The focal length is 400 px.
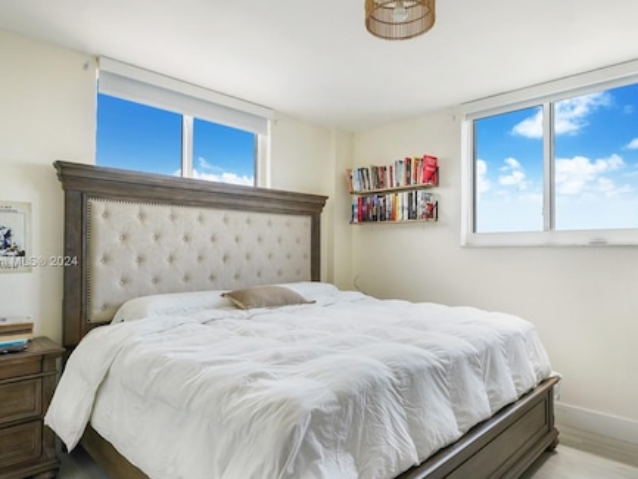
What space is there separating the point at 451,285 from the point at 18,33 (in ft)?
10.5

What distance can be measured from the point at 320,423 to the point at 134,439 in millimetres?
833

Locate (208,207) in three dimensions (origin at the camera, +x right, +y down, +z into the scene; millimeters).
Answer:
(-775, -225, 3012)

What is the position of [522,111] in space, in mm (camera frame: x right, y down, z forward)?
(1568, -979, 2979)

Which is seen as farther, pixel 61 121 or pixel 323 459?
pixel 61 121

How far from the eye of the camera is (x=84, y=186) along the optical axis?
2.50 metres

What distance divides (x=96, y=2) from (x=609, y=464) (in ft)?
11.5

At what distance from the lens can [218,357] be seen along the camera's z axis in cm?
148

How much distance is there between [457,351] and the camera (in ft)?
5.14

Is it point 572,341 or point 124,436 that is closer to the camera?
point 124,436

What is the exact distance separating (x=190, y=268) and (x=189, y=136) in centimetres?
99

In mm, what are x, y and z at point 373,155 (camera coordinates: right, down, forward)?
(545, -800, 3871)

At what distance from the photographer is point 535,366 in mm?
1990

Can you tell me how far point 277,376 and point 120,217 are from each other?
180cm

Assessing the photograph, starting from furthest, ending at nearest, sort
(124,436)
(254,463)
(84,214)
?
1. (84,214)
2. (124,436)
3. (254,463)

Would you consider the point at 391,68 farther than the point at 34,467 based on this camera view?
Yes

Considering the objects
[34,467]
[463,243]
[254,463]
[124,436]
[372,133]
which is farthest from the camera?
[372,133]

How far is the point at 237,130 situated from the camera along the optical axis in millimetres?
3439

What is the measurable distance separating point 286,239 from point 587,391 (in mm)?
2493

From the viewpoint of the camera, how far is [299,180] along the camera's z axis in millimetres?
3687

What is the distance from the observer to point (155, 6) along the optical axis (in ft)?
6.90

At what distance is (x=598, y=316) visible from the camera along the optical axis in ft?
7.91

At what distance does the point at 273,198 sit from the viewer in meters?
3.36
